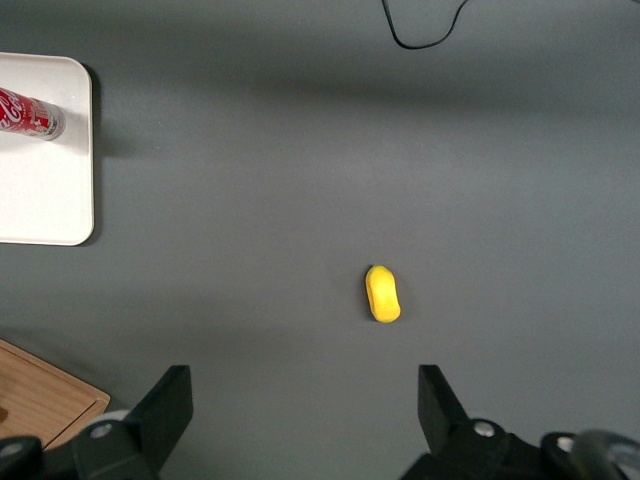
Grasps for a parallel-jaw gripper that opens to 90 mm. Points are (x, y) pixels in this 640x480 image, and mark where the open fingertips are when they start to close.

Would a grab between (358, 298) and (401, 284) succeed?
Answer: Yes

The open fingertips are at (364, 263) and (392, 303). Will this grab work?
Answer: No

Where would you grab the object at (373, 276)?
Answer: [[360, 296], [399, 288]]

